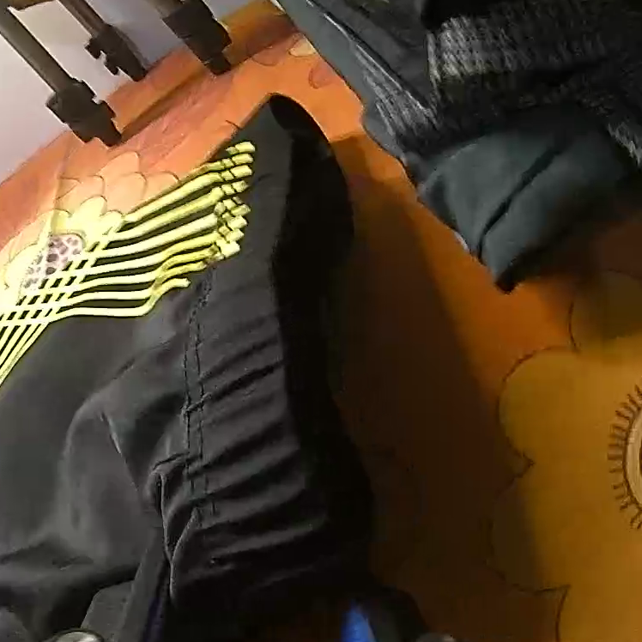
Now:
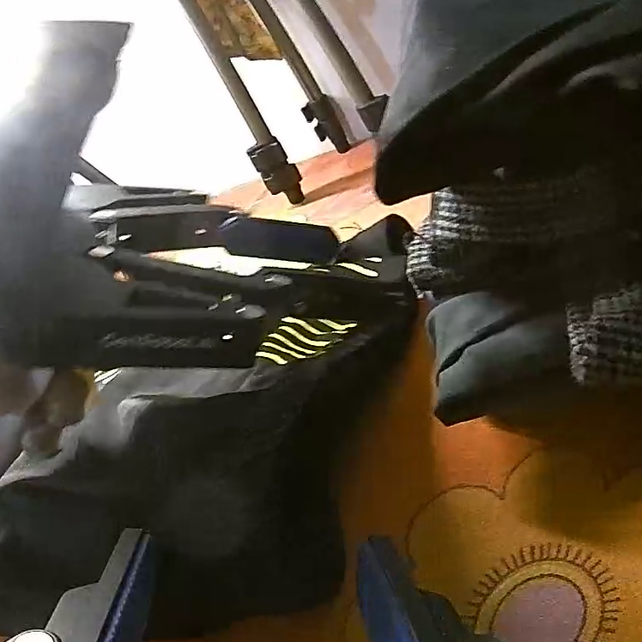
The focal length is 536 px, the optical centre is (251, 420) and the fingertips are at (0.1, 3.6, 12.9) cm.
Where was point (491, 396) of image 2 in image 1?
[558, 241]
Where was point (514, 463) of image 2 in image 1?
[566, 311]
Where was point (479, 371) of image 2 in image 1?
[543, 216]
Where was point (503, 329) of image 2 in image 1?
[547, 164]
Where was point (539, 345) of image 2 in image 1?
[587, 173]
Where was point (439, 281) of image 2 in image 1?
[436, 135]
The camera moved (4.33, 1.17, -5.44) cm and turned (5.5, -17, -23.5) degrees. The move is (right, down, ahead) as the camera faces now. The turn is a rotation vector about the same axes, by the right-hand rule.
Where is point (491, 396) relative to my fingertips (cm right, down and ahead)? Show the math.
Match in image 1: (558, 241)
Lens distortion: too large to triangulate
Estimated depth ≈ 13.8 cm
Right of the camera ≈ 6.7 cm
Down from the camera ≈ -0.6 cm
Offset = (right, down, depth) - fingertips = (6.7, -0.6, 13.8) - (0.1, 3.6, 12.9) = (6.6, -4.2, 0.9) cm
Between the fingers? no
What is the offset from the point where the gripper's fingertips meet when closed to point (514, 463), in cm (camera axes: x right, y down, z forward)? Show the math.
Match in image 1: (566, 311)
Lens distortion: too large to triangulate
Estimated depth ≈ 15.4 cm
Right of the camera ≈ 8.3 cm
Down from the camera ≈ 1.4 cm
Offset = (right, down, depth) - fingertips = (8.3, 1.4, 15.4) - (0.1, 3.6, 12.9) = (8.2, -2.2, 2.5) cm
Between the fingers? no
